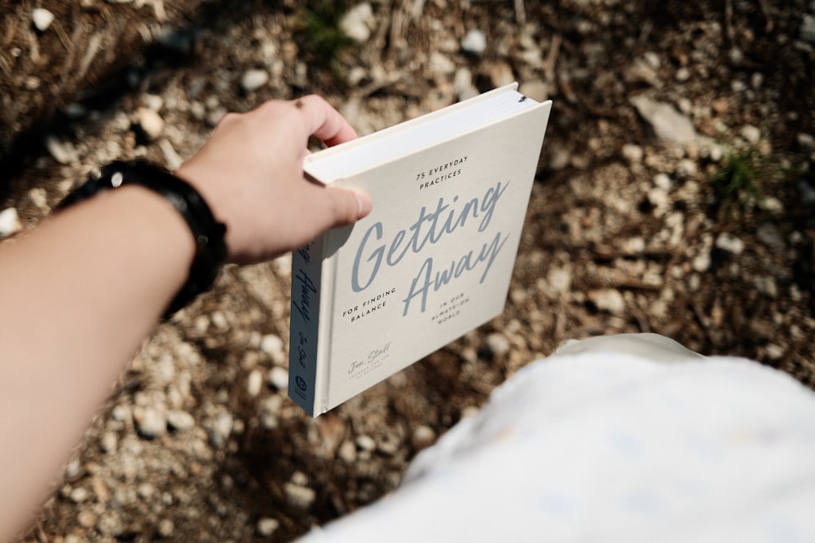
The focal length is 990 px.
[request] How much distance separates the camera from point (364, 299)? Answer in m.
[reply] ~0.525 m
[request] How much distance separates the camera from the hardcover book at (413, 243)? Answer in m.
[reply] ~0.531 m
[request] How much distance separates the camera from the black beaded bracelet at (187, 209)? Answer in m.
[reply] ~0.420 m
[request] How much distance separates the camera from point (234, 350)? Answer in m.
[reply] ~0.673 m
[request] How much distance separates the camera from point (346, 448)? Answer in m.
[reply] ~0.668 m
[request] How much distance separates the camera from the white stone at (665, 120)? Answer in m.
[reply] ~0.732 m
